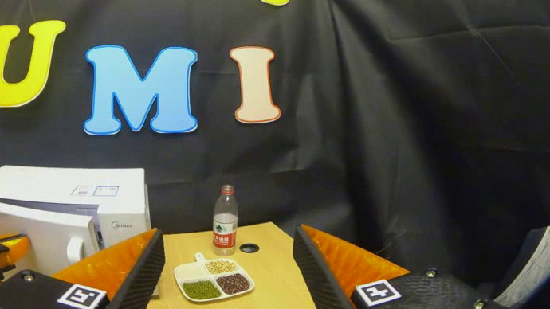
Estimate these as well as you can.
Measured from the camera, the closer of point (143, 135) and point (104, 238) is point (104, 238).
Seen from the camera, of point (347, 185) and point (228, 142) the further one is point (347, 185).
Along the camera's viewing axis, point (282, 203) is eight hundred seventy-nine millimetres out.
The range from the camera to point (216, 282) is four hundred thirty-four millimetres.
